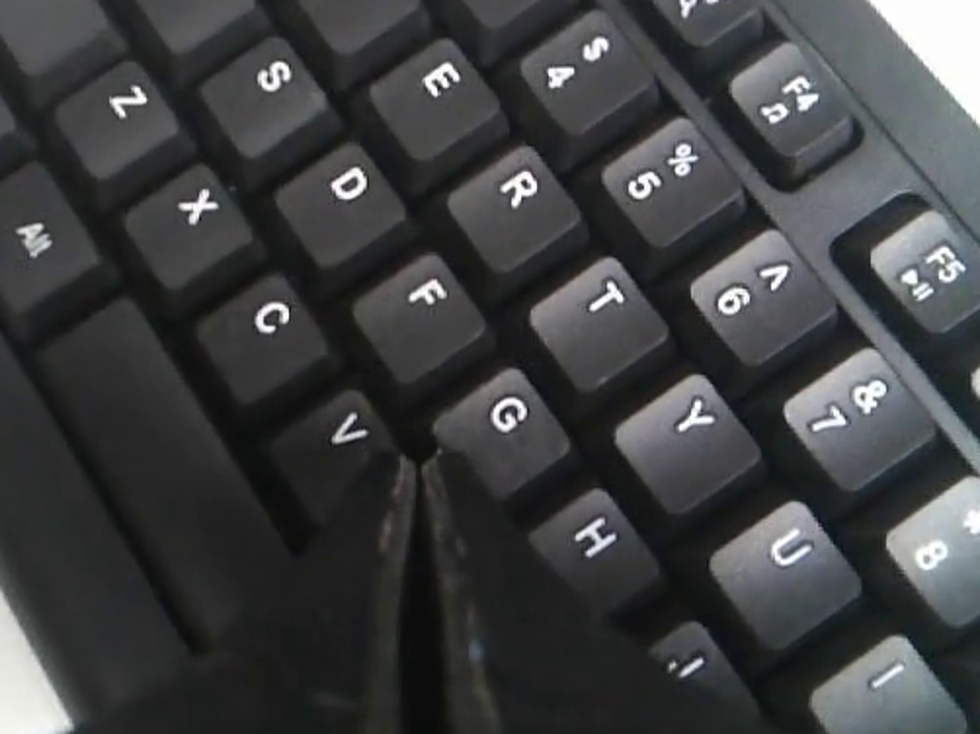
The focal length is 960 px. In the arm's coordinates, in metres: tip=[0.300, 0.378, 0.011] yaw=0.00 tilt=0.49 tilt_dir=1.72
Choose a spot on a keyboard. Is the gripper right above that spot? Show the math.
Keyboard: at (243, 188)
Where the gripper would land: (419, 571)
Offset right in the image: about -0.026 m
Offset up in the image: about 0.051 m
Image right, in the arm's axes = (cos(yaw), sin(yaw)) = (cos(0.00), sin(0.00)) = (1.000, 0.000)
Image up, in the arm's axes = (-sin(yaw), cos(yaw)) = (0.000, 1.000)
Move = offset right * image right + offset up * image up = -0.026 * (1.000, 0.000) + 0.051 * (0.000, 1.000) = (-0.026, 0.051) m
Target = tip + move = (0.300, 0.378) + (-0.026, 0.051) = (0.274, 0.429) m
Distance to move = sqrt((-0.026)^2 + 0.051^2) = 0.057 m
Lined up (within 0.02 m)? 0.057 >= 0.02, so no
